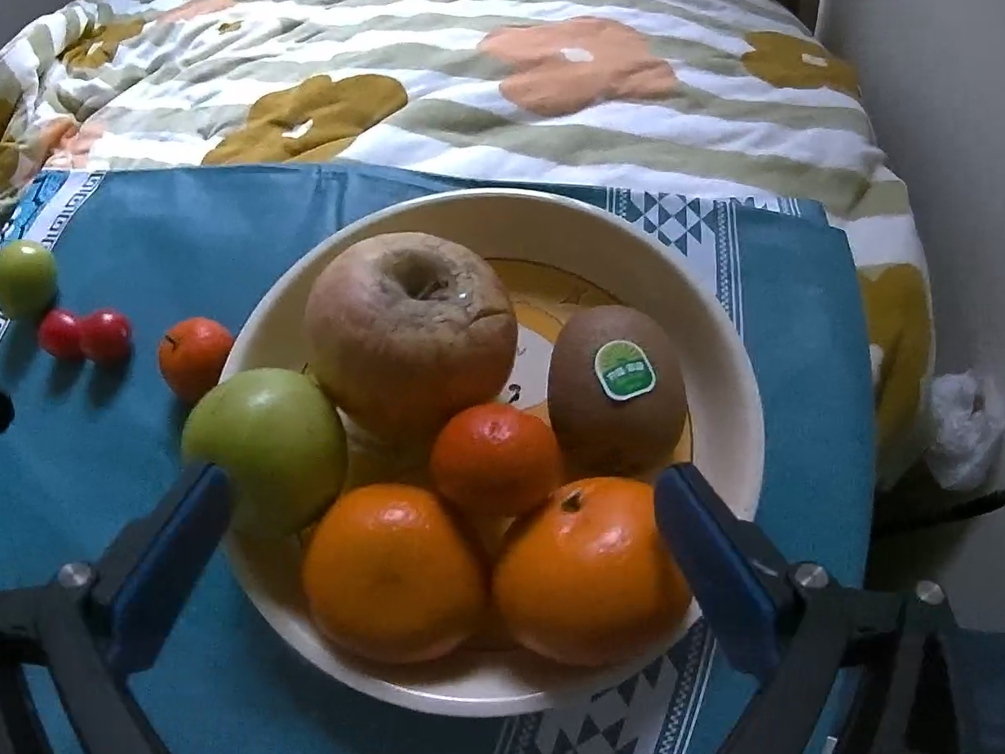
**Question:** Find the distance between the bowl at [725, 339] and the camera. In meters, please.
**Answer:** Around 0.164 m.

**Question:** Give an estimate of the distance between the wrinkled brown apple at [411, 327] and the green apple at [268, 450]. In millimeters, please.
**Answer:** ~54 mm

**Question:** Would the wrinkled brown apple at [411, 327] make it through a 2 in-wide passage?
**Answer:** No.

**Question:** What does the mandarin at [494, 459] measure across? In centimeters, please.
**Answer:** About 3.5 cm, judging by the image.

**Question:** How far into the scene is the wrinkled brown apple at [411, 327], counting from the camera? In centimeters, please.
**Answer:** The depth is 14.4 cm.

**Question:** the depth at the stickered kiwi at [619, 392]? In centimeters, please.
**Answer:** Somewhere near 15.0 cm.

